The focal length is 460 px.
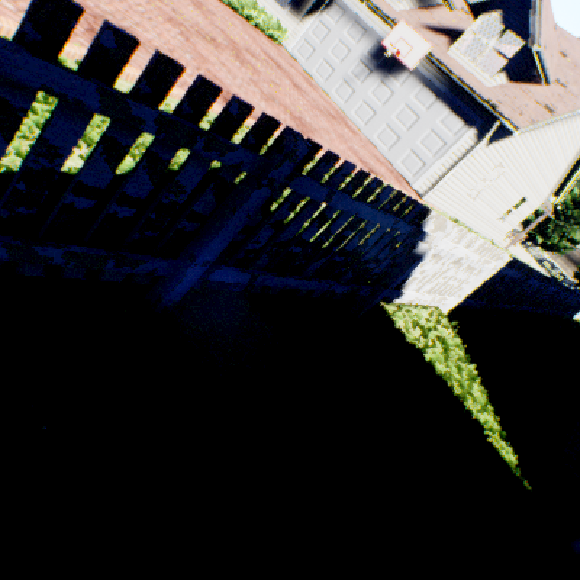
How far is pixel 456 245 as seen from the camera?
16.6 feet

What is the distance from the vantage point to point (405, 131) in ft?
52.5

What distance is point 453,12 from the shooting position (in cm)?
1718

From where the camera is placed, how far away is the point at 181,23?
984 centimetres

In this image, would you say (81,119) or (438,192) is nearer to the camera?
(81,119)

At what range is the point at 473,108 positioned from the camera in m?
14.6

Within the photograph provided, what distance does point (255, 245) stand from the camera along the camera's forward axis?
10.00ft

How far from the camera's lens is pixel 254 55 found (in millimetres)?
13044

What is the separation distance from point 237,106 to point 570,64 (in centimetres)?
1907

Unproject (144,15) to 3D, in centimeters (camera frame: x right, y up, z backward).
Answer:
(-268, 509, -840)

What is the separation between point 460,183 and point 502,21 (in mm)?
5313

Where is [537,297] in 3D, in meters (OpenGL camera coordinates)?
(6.56, -0.19, -12.05)

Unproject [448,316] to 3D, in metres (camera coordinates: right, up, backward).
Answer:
(2.56, -0.41, -7.37)

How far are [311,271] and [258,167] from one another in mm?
1519

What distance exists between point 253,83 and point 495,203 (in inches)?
505

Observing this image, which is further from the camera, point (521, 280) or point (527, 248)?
point (527, 248)

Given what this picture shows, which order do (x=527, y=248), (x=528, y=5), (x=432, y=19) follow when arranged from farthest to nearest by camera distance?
(x=527, y=248)
(x=432, y=19)
(x=528, y=5)

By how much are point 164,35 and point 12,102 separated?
8.02 meters

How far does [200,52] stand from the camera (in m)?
9.19

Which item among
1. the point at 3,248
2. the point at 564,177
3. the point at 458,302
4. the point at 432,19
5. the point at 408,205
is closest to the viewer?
the point at 3,248

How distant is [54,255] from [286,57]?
18.4 m

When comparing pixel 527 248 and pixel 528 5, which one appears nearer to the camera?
pixel 528 5

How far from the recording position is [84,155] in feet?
14.5
